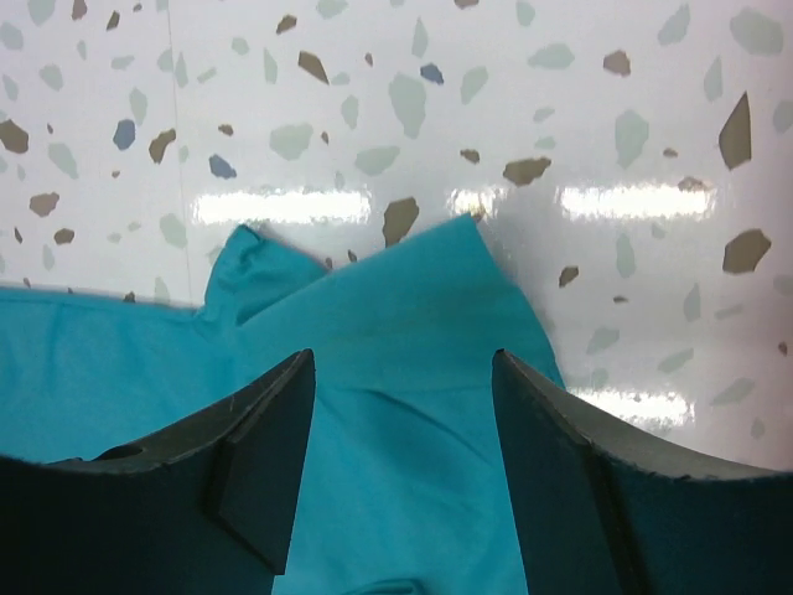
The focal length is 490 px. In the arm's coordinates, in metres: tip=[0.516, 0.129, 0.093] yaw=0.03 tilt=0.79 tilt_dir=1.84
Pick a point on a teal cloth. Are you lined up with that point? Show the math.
Teal cloth: pixel (403, 507)
Spot straight below the gripper: (435, 332)
Offset right in the image ≈ -0.018 m
Offset up in the image ≈ -0.090 m
Image right, in the arm's axes = (cos(yaw), sin(yaw)) = (cos(0.03), sin(0.03)) = (1.000, 0.030)
Image up, in the arm's axes = (-sin(yaw), cos(yaw)) = (-0.030, 1.000)
Move = offset right × image right + offset up × image up = -0.018 × (1.000, 0.030) + (-0.090) × (-0.030, 1.000) = (-0.015, -0.091) m
New position = tip + move = (0.516, 0.129) + (-0.015, -0.091) = (0.501, 0.038) m
Distance to move = √((-0.015)² + (-0.091)²) = 0.092 m
Lined up (within 0.02 m)? 0.092 ≥ 0.02, so no
